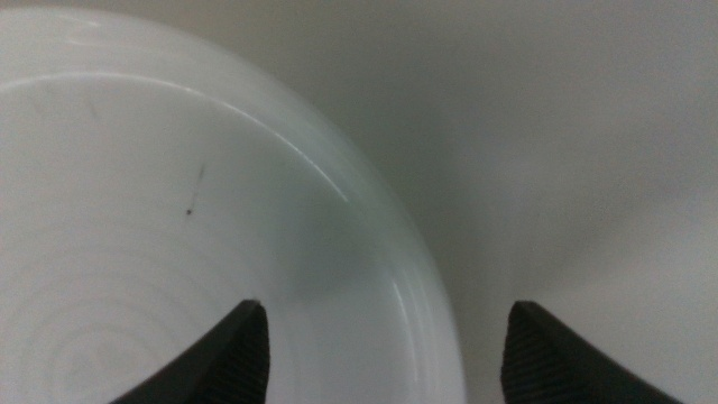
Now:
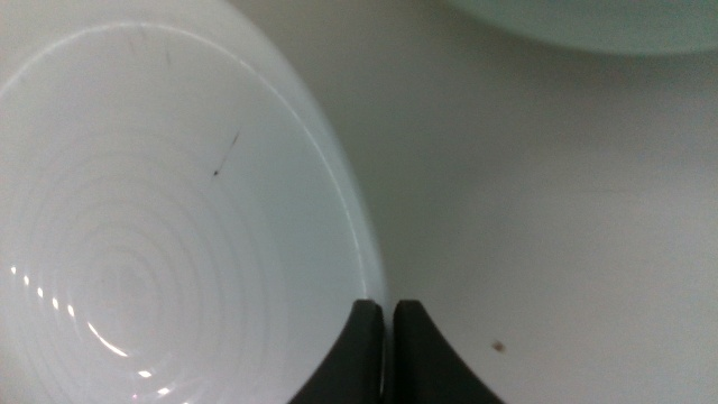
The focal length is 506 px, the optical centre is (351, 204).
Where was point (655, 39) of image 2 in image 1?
out of view
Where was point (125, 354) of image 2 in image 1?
out of view
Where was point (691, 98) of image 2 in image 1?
out of view
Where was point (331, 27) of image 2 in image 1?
out of view
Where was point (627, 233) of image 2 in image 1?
out of view
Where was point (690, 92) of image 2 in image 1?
out of view
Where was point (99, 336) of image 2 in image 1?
out of view
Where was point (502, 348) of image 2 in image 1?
out of view
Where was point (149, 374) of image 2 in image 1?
out of view
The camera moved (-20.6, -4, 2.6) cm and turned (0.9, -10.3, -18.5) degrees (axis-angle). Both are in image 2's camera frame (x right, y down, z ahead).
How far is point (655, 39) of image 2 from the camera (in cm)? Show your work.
Same point in image 1: out of view, so can't triangulate
Depth ≈ 14.4 cm
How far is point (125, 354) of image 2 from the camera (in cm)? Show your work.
Same point in image 1: out of view, so can't triangulate
Depth ≈ 15.6 cm
